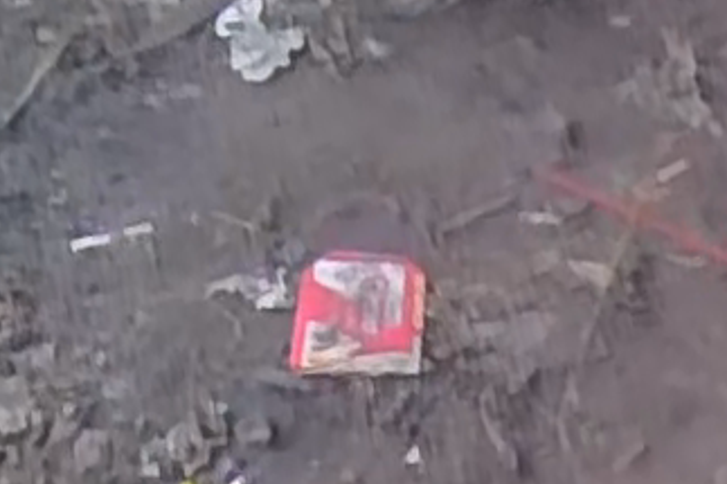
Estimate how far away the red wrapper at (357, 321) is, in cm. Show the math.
Endpoints: (292, 316), (425, 315)
Actual size ≈ 8.1 cm
Apparent size = √((425 - 292)² + (316 - 315)²) = 133 px
Focal length ≈ 1510 px
Distance from the camera = focal length × actual size / apparent size = 1510 × 8.1 / 133 = 92.0 cm
